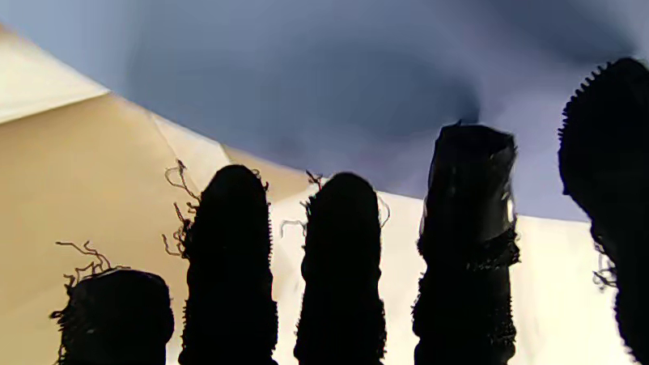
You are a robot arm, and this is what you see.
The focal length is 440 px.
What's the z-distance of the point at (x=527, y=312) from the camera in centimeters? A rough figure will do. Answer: 58
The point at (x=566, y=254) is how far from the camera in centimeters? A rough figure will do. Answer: 63
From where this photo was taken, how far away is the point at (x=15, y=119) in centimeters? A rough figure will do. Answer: 32
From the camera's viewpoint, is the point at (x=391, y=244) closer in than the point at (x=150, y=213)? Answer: No.
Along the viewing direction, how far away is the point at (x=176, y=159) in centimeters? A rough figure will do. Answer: 36
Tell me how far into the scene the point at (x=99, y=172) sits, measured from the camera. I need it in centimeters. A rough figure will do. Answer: 34
